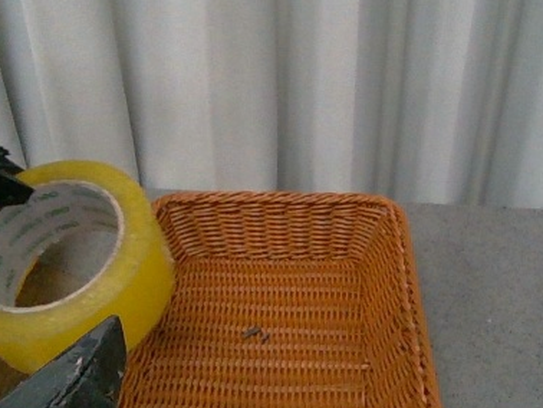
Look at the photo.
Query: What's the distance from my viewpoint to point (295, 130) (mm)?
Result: Roughly 681 millimetres.
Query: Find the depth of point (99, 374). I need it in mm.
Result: Roughly 88 millimetres.
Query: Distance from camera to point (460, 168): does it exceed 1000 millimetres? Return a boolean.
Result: False
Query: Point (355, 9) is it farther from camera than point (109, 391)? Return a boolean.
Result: True
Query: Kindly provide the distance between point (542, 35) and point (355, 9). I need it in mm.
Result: Roughly 206 millimetres.
